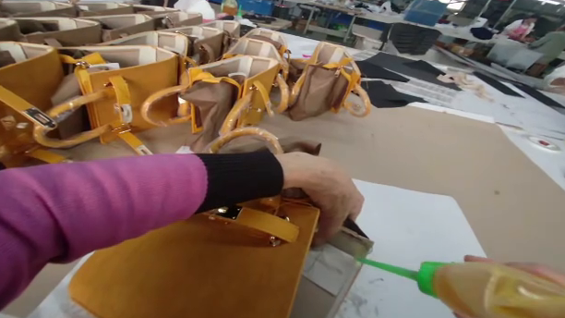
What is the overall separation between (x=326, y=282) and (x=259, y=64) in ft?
1.67

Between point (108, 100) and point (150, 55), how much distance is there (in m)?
0.15

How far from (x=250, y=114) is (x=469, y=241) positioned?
47.8cm

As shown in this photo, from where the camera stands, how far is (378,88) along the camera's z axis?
100.7 centimetres

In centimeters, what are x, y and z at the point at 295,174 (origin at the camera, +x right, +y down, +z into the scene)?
(1.1, 1.6, 24.7)

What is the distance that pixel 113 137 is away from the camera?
50.6 centimetres

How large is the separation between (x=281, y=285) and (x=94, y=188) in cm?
16.8

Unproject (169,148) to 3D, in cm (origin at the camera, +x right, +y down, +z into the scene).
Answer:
(-20.9, -2.7, 53.4)

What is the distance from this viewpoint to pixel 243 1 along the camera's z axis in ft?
11.26

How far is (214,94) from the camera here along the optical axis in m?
0.43

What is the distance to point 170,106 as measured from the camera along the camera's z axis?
57.1cm

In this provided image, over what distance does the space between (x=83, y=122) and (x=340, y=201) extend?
440 millimetres

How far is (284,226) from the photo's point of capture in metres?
0.27

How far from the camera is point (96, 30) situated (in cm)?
54.3

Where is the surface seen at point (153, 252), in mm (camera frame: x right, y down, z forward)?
(-115, 107, 280)

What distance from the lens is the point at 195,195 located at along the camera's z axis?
0.20 m

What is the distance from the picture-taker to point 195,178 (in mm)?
197
